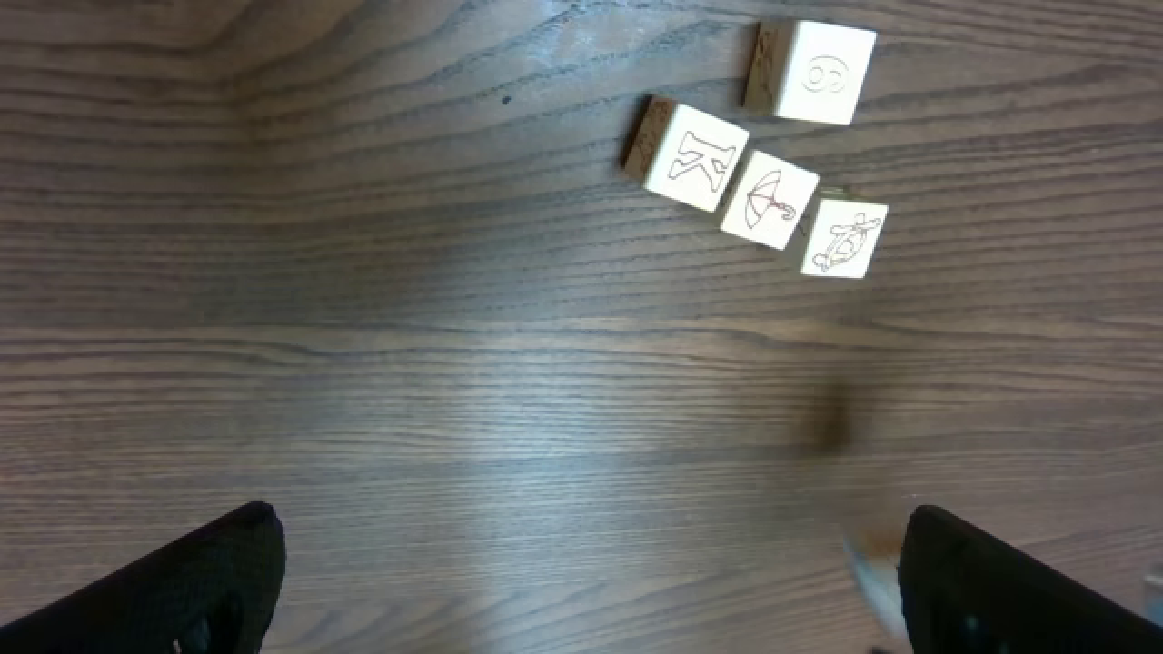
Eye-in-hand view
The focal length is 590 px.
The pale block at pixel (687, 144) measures 0.037 m across.
